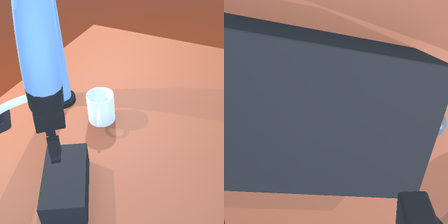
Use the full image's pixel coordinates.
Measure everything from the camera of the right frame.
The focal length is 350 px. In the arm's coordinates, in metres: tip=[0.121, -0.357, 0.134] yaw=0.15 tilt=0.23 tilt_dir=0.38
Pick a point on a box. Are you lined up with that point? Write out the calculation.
Box: pixel (277, 107)
Spot straight below the gripper: (284, 112)
Error right in the picture ≈ -0.003 m
Error up in the picture ≈ 0.005 m
Picture right, in the arm's axes = (cos(yaw), sin(yaw)) = (cos(0.15), sin(0.15)) = (0.989, 0.149)
Picture up, in the arm's axes = (-sin(yaw), cos(yaw)) = (-0.149, 0.989)
Move = error right * picture right + error up * picture up = -0.003 * (0.989, 0.149) + 0.005 * (-0.149, 0.989) = (-0.004, 0.004) m
Goal = tip + move = (0.121, -0.357) + (-0.004, 0.004) = (0.117, -0.353) m
Distance to move = sqrt((-0.004)^2 + 0.004^2) = 0.006 m
Lined up (within 0.02 m)? 0.006 < 0.02, so yes
